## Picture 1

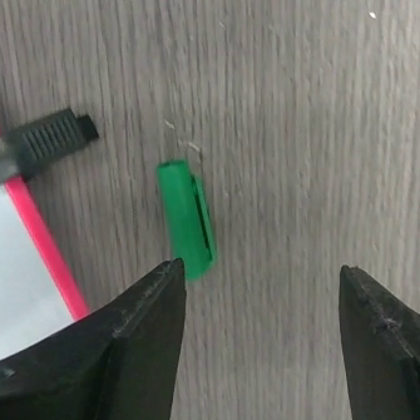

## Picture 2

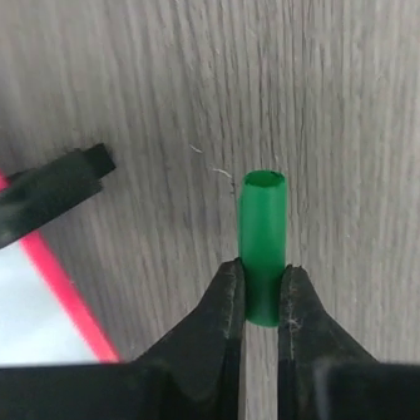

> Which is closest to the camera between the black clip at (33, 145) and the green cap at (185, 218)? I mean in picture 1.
That's the black clip.
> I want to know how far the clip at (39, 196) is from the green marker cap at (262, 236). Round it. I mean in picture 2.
About 6 centimetres.
